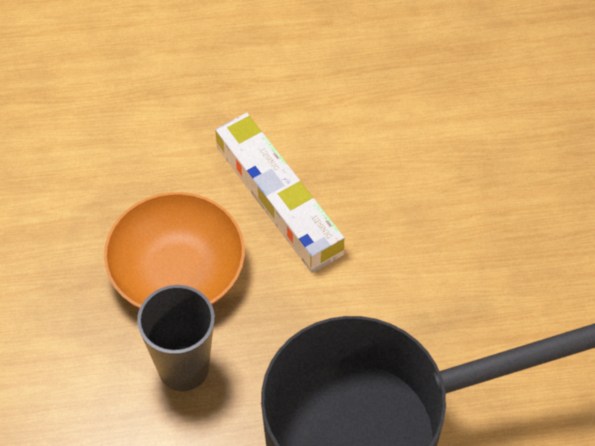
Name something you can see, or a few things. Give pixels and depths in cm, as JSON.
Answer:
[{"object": "bowl", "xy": [174, 247], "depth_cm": 156.7}]

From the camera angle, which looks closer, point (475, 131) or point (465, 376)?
point (465, 376)

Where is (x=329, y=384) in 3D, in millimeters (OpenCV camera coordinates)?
(32, 160, 1486)

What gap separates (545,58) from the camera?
169.8 centimetres

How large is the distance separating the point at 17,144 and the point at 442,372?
549 mm

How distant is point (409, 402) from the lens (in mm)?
1476

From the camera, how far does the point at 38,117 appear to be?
1657 millimetres

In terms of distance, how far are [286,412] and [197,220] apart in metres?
0.233

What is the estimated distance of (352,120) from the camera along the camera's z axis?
165.4 cm

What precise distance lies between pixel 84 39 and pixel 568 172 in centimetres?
56.4

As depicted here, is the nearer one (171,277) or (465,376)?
(465,376)

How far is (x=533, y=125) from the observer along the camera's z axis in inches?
64.96

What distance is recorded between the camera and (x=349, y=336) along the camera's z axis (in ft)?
4.763

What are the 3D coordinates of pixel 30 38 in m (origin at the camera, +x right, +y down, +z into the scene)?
(-0.303, -0.210, 1.714)

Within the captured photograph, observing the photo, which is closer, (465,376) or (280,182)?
(465,376)

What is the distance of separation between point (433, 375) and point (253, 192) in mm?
312

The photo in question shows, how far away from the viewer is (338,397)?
4.854 ft

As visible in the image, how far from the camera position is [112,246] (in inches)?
60.57
